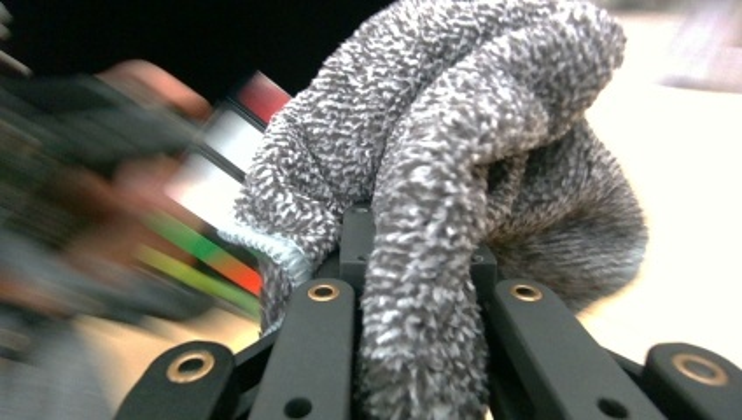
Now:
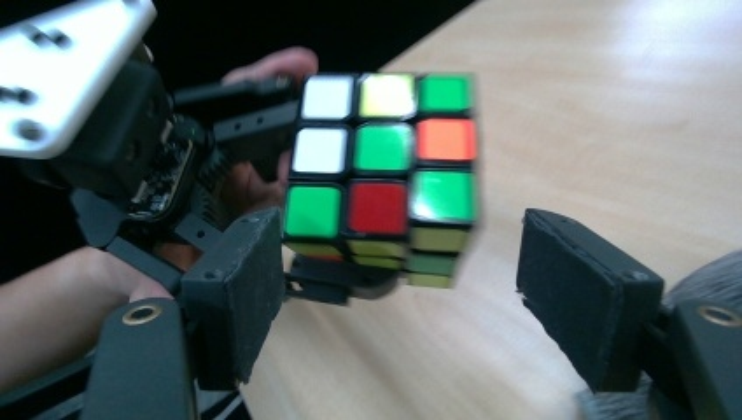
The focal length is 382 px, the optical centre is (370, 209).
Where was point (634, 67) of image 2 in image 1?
hidden
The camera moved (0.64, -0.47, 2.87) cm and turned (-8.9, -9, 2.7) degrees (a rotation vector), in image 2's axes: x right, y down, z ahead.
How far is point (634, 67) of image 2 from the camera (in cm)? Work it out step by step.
Same point in image 1: hidden, so can't triangulate
Depth ≈ 34.0 cm
